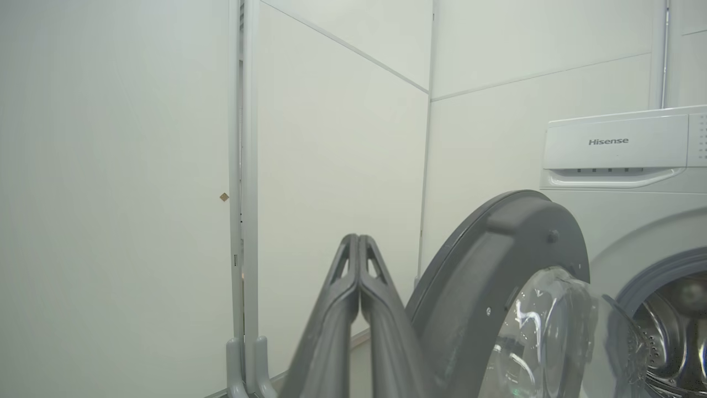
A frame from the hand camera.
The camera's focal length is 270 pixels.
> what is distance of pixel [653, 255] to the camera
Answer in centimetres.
39.6 cm
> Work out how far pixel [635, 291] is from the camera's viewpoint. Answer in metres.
0.412 m
